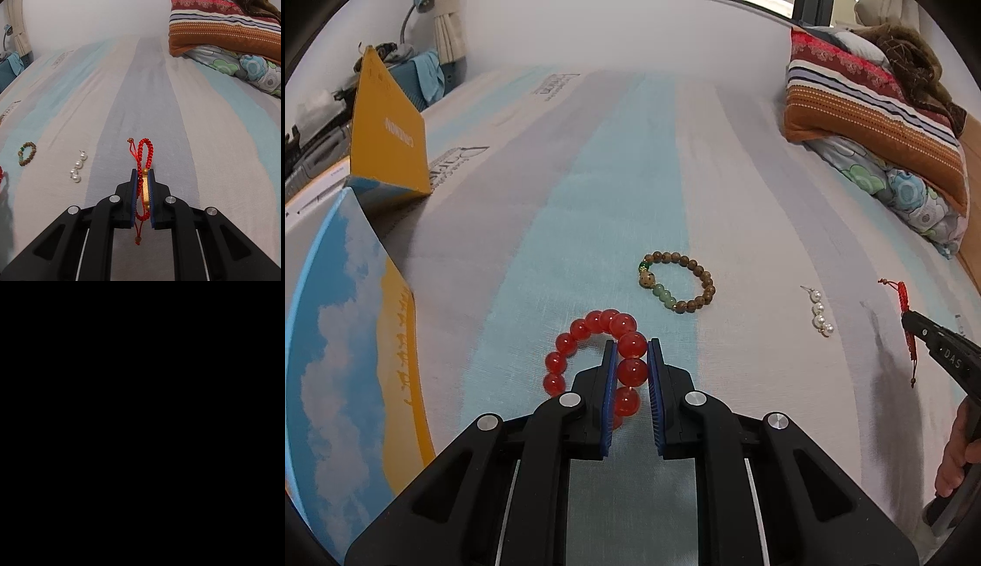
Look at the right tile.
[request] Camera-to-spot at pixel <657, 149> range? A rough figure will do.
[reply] 39cm
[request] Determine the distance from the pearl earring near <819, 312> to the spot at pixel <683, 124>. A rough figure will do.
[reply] 48cm
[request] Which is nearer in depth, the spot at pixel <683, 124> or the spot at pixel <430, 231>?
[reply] the spot at pixel <430, 231>
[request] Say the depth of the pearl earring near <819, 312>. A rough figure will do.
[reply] 21cm
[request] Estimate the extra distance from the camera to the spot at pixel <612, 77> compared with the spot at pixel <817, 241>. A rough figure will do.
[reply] 42cm
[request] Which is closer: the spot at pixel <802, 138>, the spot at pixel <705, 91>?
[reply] the spot at pixel <802, 138>
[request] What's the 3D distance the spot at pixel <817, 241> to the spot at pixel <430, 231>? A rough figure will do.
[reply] 46cm
